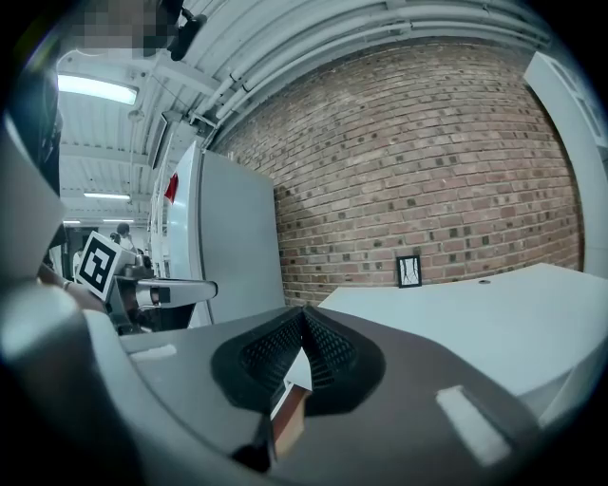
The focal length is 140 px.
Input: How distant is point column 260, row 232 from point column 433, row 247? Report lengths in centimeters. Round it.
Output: 92 centimeters
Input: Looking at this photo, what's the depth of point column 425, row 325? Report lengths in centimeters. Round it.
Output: 30 centimeters
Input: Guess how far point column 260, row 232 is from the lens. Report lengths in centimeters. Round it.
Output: 82 centimeters
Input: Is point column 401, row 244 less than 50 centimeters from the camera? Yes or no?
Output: no
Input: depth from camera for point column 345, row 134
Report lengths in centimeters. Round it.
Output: 75 centimeters
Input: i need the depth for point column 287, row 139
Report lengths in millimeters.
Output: 984 millimeters
